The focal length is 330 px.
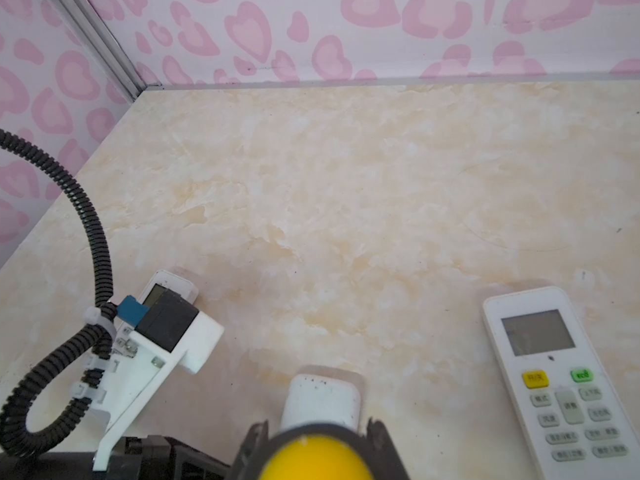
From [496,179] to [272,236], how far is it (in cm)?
22.2

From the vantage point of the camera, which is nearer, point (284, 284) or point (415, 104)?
point (284, 284)

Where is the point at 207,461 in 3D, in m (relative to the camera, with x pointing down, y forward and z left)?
(0.110, 0.170, 0.060)

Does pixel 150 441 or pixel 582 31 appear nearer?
pixel 150 441

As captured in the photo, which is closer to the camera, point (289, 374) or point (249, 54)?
point (289, 374)

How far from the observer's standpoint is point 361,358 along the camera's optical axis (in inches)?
10.14

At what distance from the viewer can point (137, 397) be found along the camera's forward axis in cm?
17.6

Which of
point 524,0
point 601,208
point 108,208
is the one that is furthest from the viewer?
point 108,208

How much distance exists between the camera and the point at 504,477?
20.0 cm

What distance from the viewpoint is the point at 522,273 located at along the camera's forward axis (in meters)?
0.26

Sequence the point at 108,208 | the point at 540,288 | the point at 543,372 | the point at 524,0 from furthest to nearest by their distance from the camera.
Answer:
the point at 108,208 → the point at 524,0 → the point at 540,288 → the point at 543,372

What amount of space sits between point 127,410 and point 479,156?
1.133ft

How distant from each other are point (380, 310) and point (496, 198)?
0.14 metres

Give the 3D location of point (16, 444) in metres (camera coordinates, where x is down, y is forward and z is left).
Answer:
(0.088, 0.144, 0.139)

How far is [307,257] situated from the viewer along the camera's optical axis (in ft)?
1.05

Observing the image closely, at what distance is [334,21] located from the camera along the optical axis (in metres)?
0.43

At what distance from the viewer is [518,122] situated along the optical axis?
34.2cm

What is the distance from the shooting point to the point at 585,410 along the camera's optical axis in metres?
0.20

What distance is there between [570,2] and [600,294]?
0.903ft

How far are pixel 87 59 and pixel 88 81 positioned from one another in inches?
1.30

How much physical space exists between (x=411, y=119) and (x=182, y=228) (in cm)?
28.8

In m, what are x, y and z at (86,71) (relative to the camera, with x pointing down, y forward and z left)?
(-0.274, 0.579, 0.407)

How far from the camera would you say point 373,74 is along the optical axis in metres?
0.46
